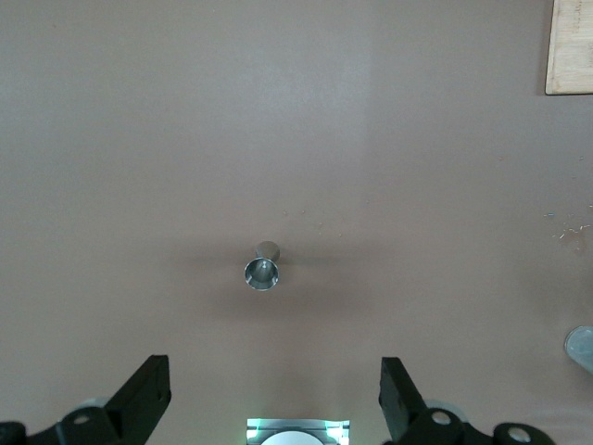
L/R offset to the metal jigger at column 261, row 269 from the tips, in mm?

Left by 46 millimeters

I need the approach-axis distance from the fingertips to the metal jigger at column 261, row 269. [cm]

Roughly 36 centimeters

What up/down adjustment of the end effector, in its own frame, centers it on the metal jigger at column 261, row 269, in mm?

Down by 32 millimeters

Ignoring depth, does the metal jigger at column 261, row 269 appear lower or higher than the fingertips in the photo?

Higher

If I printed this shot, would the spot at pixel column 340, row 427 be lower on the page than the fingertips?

Yes

